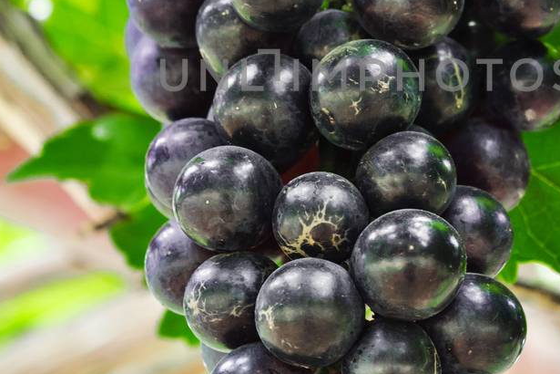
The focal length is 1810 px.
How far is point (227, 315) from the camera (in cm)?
37.9
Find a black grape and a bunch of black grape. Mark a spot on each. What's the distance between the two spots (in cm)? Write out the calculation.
Black grape: pixel (266, 107), depth: about 39.2 cm
Bunch of black grape: pixel (351, 183), depth: about 38.4 cm
Difference across the image: about 2.4 cm
Depth difference = 39.2 - 38.4 = 0.8 cm
Total distance = sqrt(difference across the image^2 + depth difference^2) = sqrt(2.4^2 + 0.8^2) = 2.5 cm
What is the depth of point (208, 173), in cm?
38.2
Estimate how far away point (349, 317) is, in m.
0.364
